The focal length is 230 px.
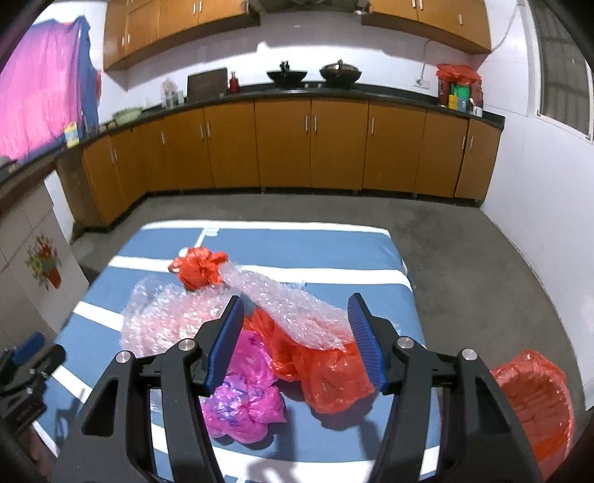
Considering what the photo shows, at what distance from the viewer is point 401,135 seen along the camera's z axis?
1304 mm

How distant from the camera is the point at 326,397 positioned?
0.141m

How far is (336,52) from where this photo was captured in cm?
139.8

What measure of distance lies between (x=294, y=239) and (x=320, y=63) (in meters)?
1.843

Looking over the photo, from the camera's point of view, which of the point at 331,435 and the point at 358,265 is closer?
the point at 331,435

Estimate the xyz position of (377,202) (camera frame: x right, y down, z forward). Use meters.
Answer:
(0.578, -0.283, 1.556)

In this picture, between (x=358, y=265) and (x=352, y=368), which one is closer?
(x=352, y=368)

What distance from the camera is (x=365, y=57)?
4.575 ft

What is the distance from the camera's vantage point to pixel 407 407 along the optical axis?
0.145ft

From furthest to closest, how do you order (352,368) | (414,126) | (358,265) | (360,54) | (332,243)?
(360,54) → (414,126) → (332,243) → (358,265) → (352,368)

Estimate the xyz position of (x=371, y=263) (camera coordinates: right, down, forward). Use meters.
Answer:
(0.116, 0.034, 0.347)

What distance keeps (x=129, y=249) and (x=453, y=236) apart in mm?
1583

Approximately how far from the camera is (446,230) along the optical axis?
4.177ft

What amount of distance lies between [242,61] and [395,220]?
1814 mm

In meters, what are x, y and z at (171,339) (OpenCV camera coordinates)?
(-0.125, 0.097, 0.188)

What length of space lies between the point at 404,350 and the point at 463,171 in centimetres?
188.0

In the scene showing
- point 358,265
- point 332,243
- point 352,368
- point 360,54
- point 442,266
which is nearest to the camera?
point 352,368

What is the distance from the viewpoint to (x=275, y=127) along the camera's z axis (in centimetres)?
137.5

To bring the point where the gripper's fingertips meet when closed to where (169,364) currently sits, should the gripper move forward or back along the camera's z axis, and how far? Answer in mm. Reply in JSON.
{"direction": "back", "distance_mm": 70}

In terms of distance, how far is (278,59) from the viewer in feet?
4.845

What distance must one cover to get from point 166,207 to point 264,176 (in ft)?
2.776

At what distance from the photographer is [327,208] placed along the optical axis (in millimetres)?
1498

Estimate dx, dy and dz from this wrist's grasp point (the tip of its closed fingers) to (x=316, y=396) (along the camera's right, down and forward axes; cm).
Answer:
(1.3, 8.1, 1.6)

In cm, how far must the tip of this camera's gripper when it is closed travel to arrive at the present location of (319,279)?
19.6

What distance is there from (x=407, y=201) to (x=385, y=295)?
4.971 feet

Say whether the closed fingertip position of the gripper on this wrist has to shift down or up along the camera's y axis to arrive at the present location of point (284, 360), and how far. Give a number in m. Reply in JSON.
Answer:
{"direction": "down", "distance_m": 0.064}

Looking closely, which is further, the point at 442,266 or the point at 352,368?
the point at 442,266
